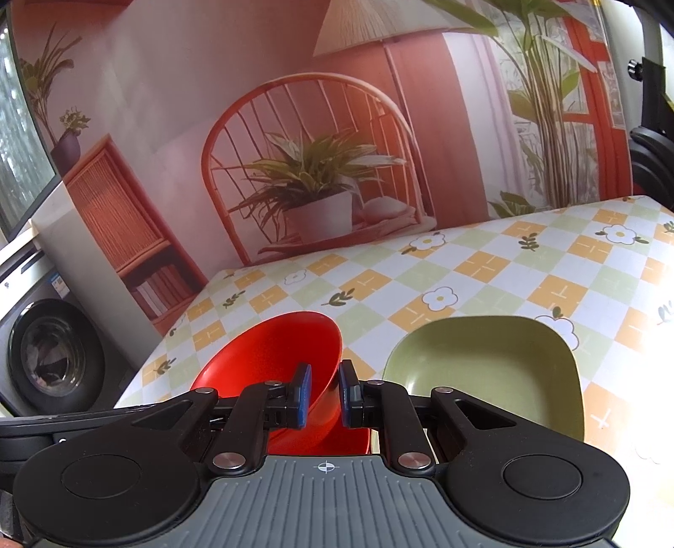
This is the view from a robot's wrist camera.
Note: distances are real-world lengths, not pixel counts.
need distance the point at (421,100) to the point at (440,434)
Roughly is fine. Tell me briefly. About 55 centimetres.
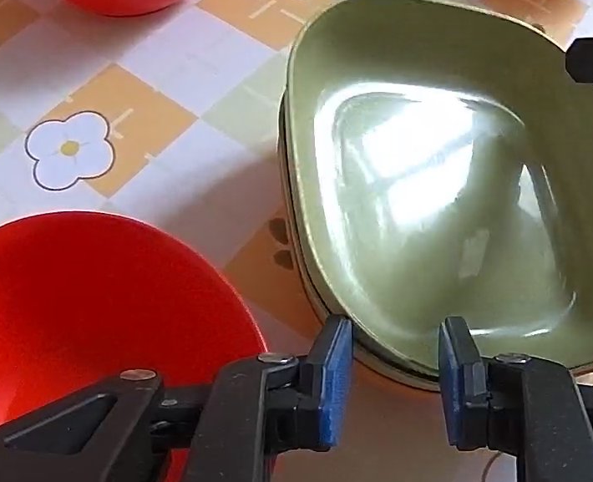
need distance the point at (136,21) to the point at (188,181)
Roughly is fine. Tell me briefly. About 10 centimetres.
